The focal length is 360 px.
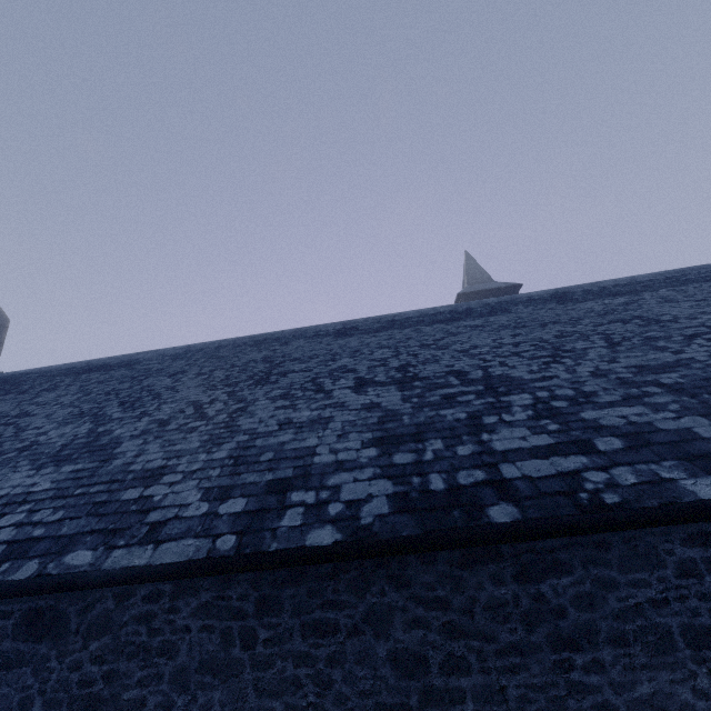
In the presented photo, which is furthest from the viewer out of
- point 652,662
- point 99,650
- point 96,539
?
point 96,539

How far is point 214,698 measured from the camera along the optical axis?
145 inches

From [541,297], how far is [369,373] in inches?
282

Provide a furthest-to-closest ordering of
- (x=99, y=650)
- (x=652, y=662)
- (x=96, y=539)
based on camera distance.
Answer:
1. (x=96, y=539)
2. (x=99, y=650)
3. (x=652, y=662)

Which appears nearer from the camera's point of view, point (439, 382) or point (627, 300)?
point (439, 382)

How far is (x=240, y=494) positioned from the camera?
16.2ft

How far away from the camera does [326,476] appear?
4996 mm

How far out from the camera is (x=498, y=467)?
15.1ft

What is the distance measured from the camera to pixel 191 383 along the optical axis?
9.23 metres

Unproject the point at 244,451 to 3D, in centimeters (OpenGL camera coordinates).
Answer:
(-183, -159, -588)

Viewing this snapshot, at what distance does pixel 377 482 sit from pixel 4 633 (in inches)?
183

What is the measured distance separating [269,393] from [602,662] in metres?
6.52

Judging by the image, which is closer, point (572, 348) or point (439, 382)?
point (439, 382)

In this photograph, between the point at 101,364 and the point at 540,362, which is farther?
the point at 101,364

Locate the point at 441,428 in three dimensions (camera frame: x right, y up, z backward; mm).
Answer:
(1353, -1143, -5586)

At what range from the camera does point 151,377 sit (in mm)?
10273

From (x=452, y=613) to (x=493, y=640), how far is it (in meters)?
0.44

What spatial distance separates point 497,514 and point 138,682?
426 centimetres

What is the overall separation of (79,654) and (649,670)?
5.90m

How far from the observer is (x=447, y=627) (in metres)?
3.66

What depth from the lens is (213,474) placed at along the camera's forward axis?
544cm

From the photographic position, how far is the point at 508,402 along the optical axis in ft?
19.7

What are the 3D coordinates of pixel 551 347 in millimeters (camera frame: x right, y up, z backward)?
(4434, 188, -8039)
